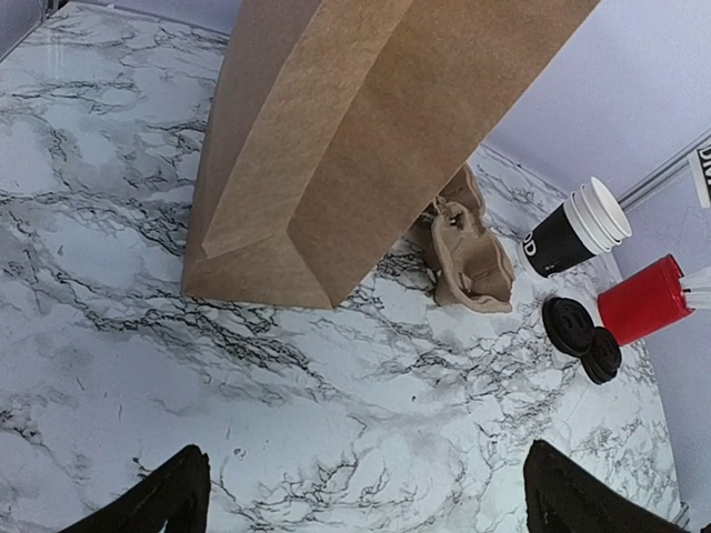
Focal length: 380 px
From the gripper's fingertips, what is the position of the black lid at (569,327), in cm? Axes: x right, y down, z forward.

26.4, 1.5, 33.5

